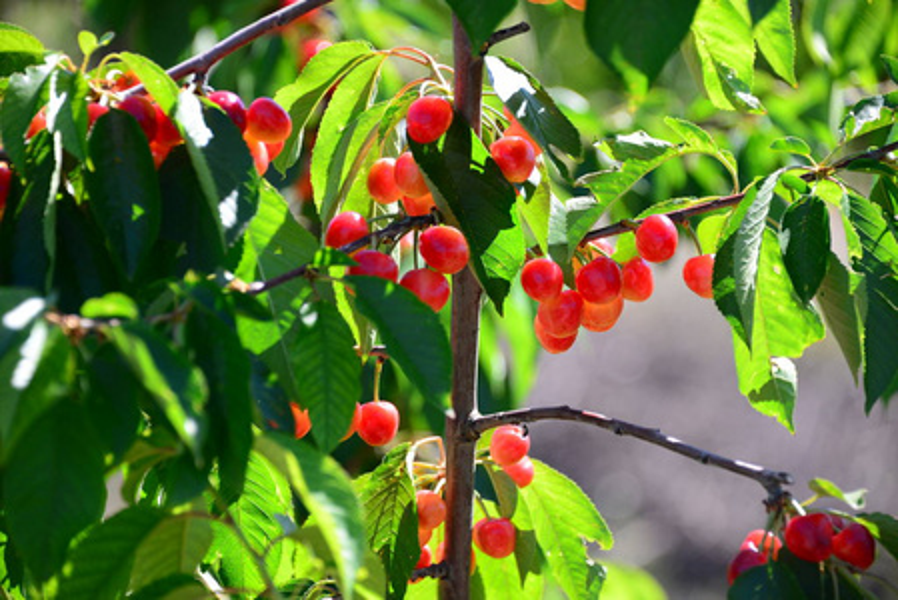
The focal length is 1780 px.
**Question:** Please tell me the depth of the spot at (55, 79) as seen from the camera. [cm] No need to be exact. Number only.
**Answer:** 68

**Question:** Which is the closer of the two, the ripe red cherry near (811, 537) or the spot at (105, 117)?
**Answer:** spot at (105, 117)

**Question:** What is the distance between the camera and the green leaf near (477, 205) (cm)? No need to be exact. Number only.
**Answer:** 75

**Question:** The cluster of cherries near (605, 285) is how far from the camera (cm)? No need to be exact. Number only.
**Answer:** 82

